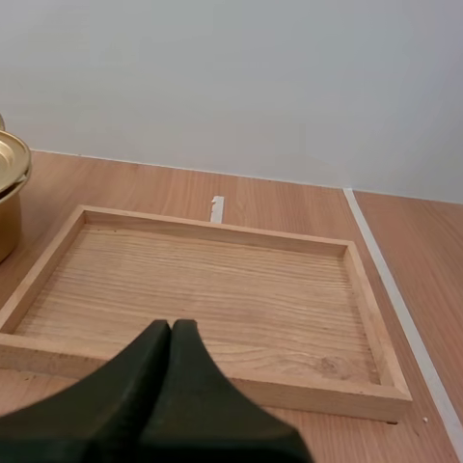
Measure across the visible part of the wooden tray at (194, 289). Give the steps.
Physical span ≈ 26.2 cm
Opposite edges: (19, 284), (388, 334)
Span in pixels = √((388 - 19)² + (334 - 284)²) = 372 px
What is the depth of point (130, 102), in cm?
44.2
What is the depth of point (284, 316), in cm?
28.5
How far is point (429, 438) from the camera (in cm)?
22.6
